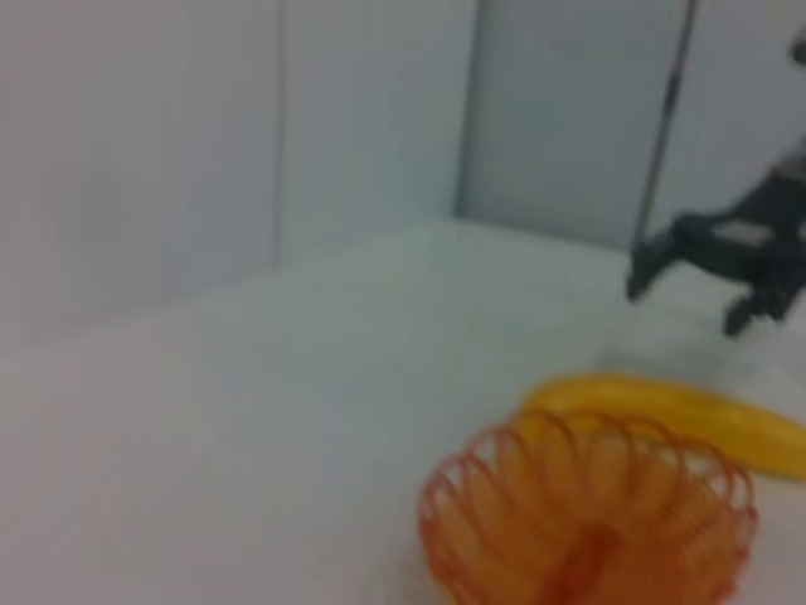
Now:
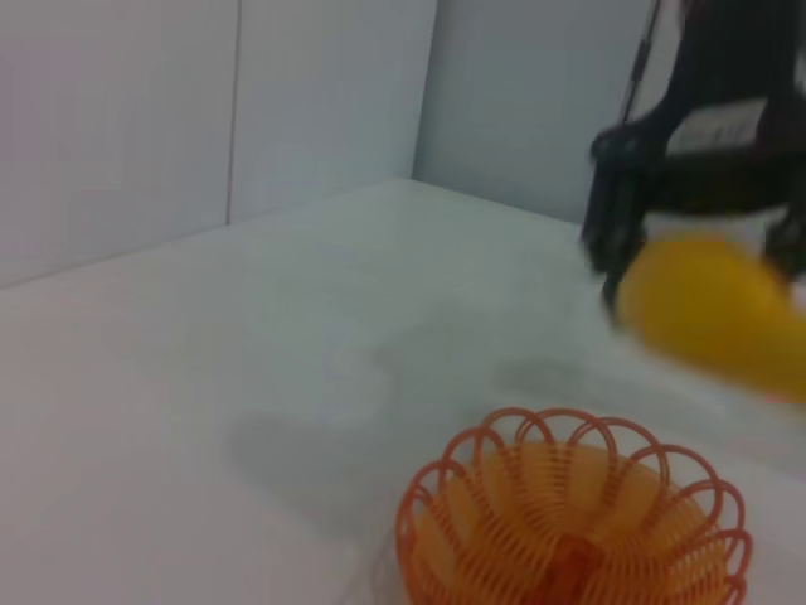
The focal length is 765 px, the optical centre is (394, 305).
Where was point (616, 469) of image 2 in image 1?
[635, 462]
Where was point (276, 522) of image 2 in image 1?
[318, 520]
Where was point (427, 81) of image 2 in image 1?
[461, 119]
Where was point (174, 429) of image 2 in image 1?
[227, 443]
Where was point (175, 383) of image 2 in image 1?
[228, 404]
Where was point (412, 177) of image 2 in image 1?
[455, 211]
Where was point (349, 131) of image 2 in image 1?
[387, 171]
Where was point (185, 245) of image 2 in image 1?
[238, 283]
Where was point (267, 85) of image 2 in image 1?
[307, 132]
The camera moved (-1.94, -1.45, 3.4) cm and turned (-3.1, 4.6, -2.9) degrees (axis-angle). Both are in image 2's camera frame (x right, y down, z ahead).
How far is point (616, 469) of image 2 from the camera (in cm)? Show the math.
Same point in image 1: (635, 462)
Lens distortion: small
Corrected for the turn = (635, 462) rotated by (3.1, -4.6, 2.9) degrees = (560, 427)
Parallax in x = 560 - 616 = -56 px
Pixels from centre = 560 - 394 = 166 px
Depth = (focal length * move right - pixels from centre * move ahead) / parallax = (765 * (-1.94) - 166 * 3.4) / (-56) = (-1484.1 - 564.4) / (-56) = -2048.5 / (-56) = 36.6 cm
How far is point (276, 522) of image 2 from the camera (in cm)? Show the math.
Same point in image 1: (318, 520)
Lens distortion: small
Corrected for the turn = (318, 520) rotated by (3.1, -4.6, 2.9) degrees = (247, 473)
Parallax in y = 473 - 522 = -49 px
Pixels from centre = 473 - 305 = 168 px
Depth = (focal length * move down - pixels from centre * move ahead) / parallax = (765 * (-1.45) - 168 * 3.4) / (-49) = (-1109.25 - 571.2) / (-49) = -1680.45 / (-49) = 34.3 cm
